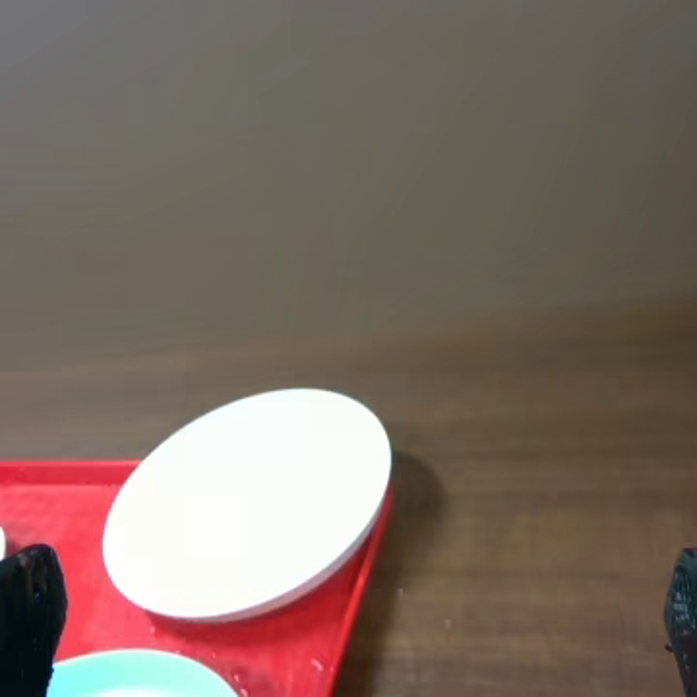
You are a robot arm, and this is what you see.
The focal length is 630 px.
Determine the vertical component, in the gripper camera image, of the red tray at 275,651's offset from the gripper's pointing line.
A correction of 19.5 cm down.
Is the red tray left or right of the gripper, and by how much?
My estimate is 4.6 cm to the left.
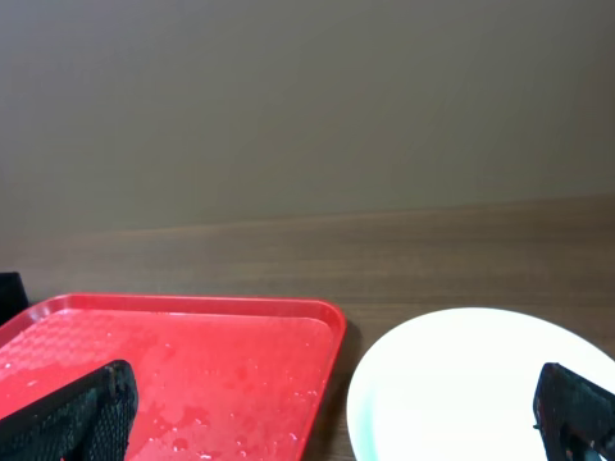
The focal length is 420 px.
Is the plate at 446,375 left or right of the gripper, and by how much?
My estimate is 8.4 cm to the right.
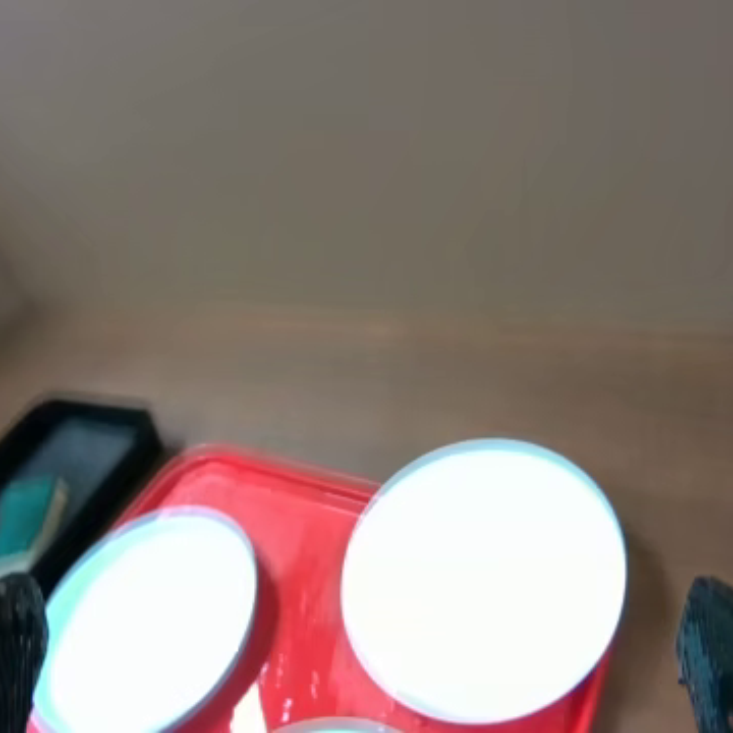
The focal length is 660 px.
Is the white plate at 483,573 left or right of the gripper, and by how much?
My estimate is 8.0 cm to the right.
